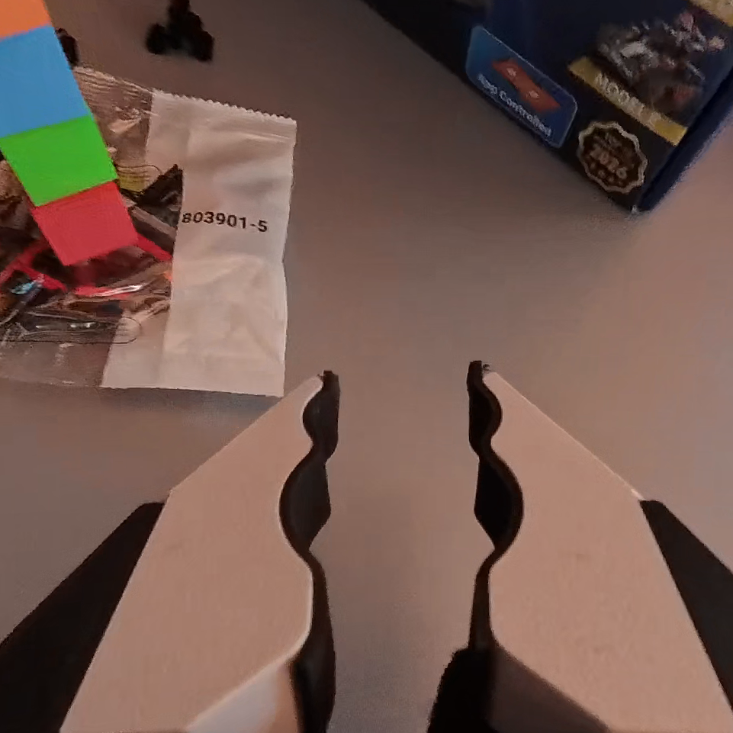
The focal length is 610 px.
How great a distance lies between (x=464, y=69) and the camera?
0.277 meters

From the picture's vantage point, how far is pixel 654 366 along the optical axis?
8.95 inches

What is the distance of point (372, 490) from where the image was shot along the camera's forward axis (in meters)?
0.196

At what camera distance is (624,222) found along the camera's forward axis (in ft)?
0.846

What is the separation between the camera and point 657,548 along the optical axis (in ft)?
0.263

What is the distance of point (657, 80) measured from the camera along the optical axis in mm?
213

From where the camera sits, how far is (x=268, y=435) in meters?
0.108

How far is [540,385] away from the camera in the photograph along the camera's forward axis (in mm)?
220

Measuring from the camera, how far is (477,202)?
25.5cm

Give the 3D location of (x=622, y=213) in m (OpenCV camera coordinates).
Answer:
(0.110, -0.062, 0.260)
